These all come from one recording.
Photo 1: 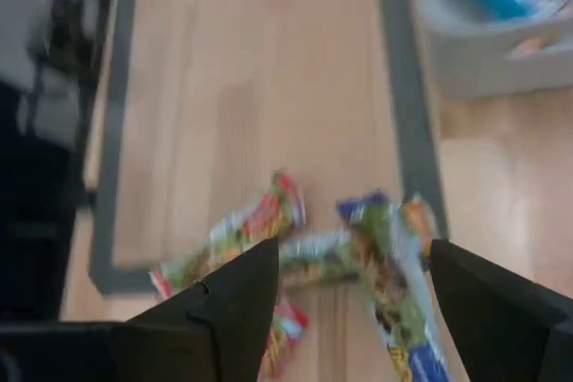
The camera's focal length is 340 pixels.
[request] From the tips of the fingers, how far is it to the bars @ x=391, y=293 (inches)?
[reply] 4.3 inches
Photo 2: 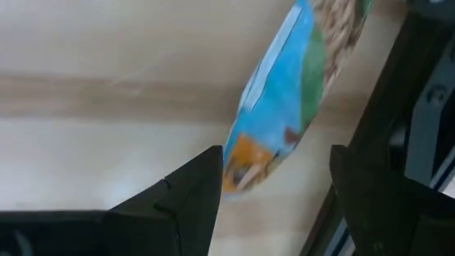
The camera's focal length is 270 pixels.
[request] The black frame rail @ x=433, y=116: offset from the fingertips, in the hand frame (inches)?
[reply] right by 3.6 inches, then up by 0.0 inches, then forward by 1.6 inches
